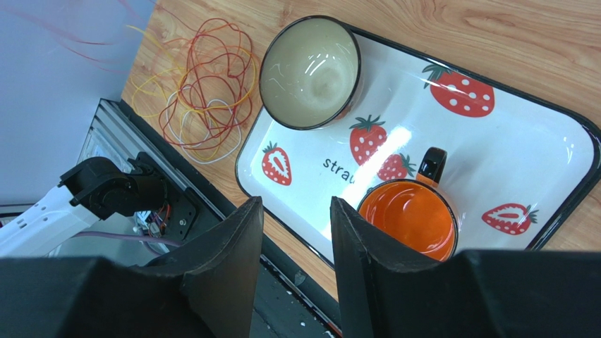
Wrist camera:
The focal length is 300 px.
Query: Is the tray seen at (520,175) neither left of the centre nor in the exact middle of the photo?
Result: Yes.
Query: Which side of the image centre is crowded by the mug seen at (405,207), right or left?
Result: Right.
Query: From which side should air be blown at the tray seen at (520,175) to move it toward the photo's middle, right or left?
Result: Right.
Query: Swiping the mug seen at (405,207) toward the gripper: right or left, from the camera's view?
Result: Left.
